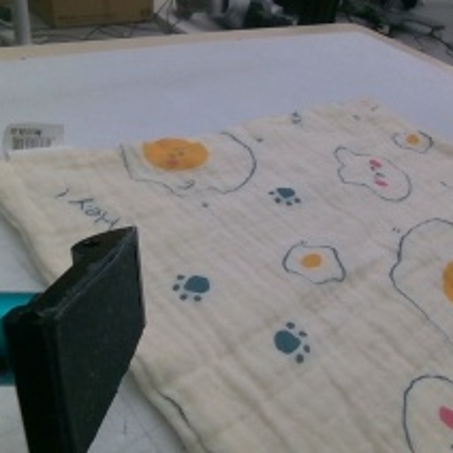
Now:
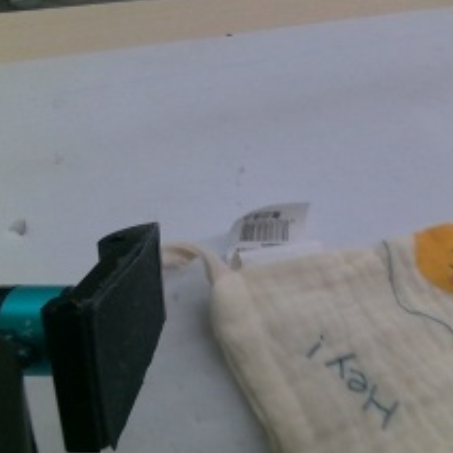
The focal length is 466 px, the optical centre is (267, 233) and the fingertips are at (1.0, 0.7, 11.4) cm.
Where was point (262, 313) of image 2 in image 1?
[21, 177]
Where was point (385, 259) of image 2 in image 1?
[120, 154]
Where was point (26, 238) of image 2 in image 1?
out of view
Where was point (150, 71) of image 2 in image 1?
out of view
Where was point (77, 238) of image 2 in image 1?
out of view
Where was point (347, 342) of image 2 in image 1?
[87, 192]
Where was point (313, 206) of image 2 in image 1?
[66, 126]
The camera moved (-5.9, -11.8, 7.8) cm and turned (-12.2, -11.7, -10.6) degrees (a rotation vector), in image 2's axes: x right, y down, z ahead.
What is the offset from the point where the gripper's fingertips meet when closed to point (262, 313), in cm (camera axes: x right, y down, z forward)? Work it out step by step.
Match in image 1: (21, 177)
Lens distortion: small
With the camera's turn undone = (21, 177) rotated by (12.2, 11.7, 10.6) degrees = (145, 45)
Shift in y = 45 − 313 = -268 px
Pixels from centre = 45 − 233 = -188 px
Depth = (focal length × move down − pixels from centre × move ahead) ÷ shift = (466 × (-11.8) − (-188) × 7.8) ÷ (-268) = (-5498.8 − (-1466.4)) ÷ (-268) = -4032.4 ÷ (-268) = 15.0 cm
Right of the camera = (x − centre x) × depth ÷ focal length = (262 − 267) × 15.0 ÷ 466 = -0.2 cm
Down from the camera = (y − centre y) × depth ÷ focal length = (313 − 233) × 15.0 ÷ 466 = 2.6 cm
Offset = (right, down, depth) − fingertips = (-0.2, 2.6, 15.0) − (1.0, 0.7, 11.4) = (-1.2, 1.9, 3.6) cm
Would closing now pinch that exact spot? no
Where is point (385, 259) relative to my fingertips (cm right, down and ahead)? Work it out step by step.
Match in image 1: (120, 154)
Lens distortion: small
With the camera's turn undone = (120, 154) rotated by (12.2, 11.7, 10.6) degrees = (240, 34)
Shift in y = 34 − 259 = -225 px
Pixels from centre = 34 − 233 = -199 px
Depth = (focal length × move down − pixels from centre × move ahead) ÷ shift = (466 × (-11.8) − (-199) × 7.8) ÷ (-225) = (-5498.8 − (-1552.2)) ÷ (-225) = -3946.6 ÷ (-225) = 17.5 cm
Right of the camera = (x − centre x) × depth ÷ focal length = (385 − 267) × 17.5 ÷ 466 = 4.4 cm
Down from the camera = (y − centre y) × depth ÷ focal length = (259 − 233) × 17.5 ÷ 466 = 1.0 cm
Offset = (right, down, depth) − fingertips = (4.4, 1.0, 17.5) − (1.0, 0.7, 11.4) = (3.4, 0.3, 6.1) cm
Would closing now pinch that exact spot? no
